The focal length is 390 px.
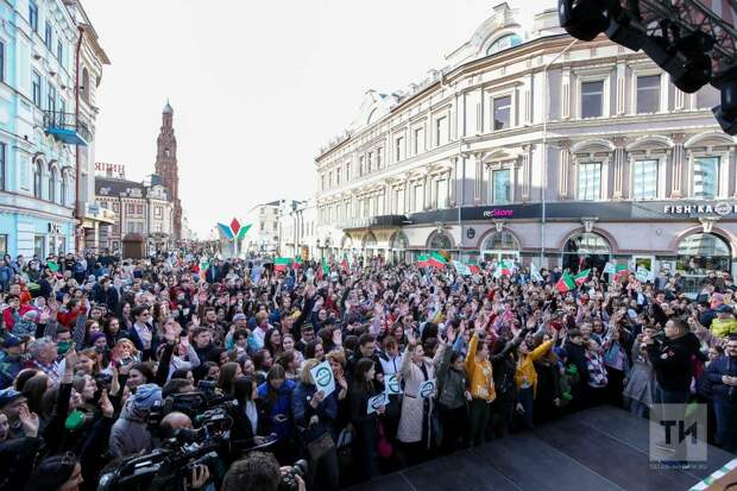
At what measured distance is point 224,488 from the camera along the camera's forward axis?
2.07 metres

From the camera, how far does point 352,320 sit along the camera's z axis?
820 cm

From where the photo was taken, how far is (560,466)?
195 inches

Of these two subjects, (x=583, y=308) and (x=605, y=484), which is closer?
(x=605, y=484)

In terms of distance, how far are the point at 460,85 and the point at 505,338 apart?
80.1 ft

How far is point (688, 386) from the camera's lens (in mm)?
5258

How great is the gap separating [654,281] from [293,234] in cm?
5304

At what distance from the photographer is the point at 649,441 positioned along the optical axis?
5.56m

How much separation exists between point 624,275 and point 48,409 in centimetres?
1853

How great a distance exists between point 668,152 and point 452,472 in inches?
900

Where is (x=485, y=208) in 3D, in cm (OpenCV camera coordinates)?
(758, -238, 2522)

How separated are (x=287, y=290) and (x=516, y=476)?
31.6 feet

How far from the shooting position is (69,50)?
2553 cm

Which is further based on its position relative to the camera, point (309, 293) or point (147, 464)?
point (309, 293)

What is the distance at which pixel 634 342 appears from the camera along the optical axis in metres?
6.83

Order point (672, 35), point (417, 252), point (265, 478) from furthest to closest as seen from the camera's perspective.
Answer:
point (417, 252), point (672, 35), point (265, 478)

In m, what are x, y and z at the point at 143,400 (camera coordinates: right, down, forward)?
(-1.95, 1.34, 3.37)

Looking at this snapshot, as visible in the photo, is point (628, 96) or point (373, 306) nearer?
point (373, 306)

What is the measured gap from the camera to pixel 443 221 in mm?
27766

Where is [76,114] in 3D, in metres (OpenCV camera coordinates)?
(-19.97, -8.95, 26.67)

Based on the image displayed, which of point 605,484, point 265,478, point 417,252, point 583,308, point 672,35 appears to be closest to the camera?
point 265,478

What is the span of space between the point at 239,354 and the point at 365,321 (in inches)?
142

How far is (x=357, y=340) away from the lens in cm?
574
